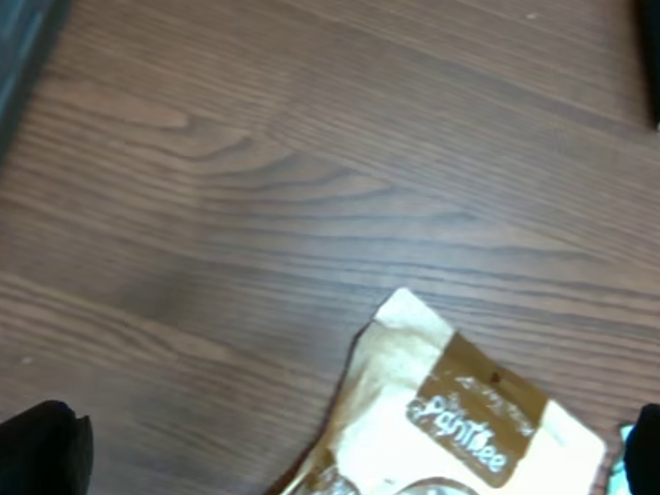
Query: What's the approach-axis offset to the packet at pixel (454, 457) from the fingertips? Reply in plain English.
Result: The approach-axis offset between the TCP and the packet at pixel (454, 457) is 145 mm.
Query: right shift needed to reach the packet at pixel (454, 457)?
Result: yes
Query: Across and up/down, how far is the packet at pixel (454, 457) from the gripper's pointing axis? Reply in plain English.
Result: To line the gripper up with the packet at pixel (454, 457) in its own frame, it should move 64 mm to the right and 165 mm down.
